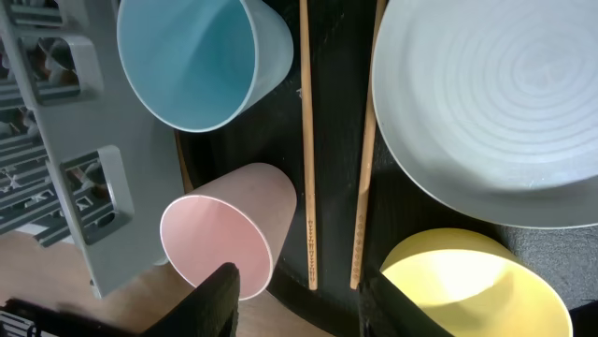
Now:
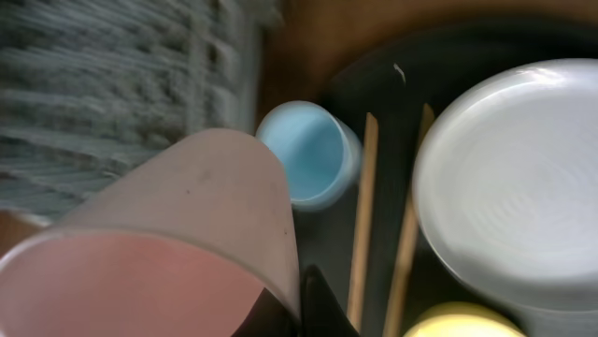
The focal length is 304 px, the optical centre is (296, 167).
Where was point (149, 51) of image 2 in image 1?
out of view
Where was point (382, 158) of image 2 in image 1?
[324, 52]
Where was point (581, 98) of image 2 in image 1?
out of view
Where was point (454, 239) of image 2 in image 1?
[427, 152]
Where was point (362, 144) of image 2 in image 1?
[294, 34]
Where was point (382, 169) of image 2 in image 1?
[326, 69]
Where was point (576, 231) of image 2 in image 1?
[587, 120]
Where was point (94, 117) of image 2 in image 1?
out of view
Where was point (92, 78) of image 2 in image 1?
out of view
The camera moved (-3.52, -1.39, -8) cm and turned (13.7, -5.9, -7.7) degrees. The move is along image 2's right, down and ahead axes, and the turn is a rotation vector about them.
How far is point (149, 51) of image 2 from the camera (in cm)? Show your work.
Match in image 1: out of view, so can't triangulate
Depth by eye: about 39.4 cm
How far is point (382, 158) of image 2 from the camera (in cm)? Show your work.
Match in image 1: (324, 52)
Lens distortion: small
With the camera's turn undone = (324, 52) rotated by (-13.7, 5.9, 7.7) degrees = (363, 135)
Shift in y = 135 - 158 = -23 px
Pixels from centre = 135 - 167 = -32 px
Depth = (focal length * move down - pixels from centre * move ahead) / shift = (304 * (-1.39) - (-32) * (-8)) / (-23) = (-422.56 - 256) / (-23) = -678.56 / (-23) = 29.5 cm
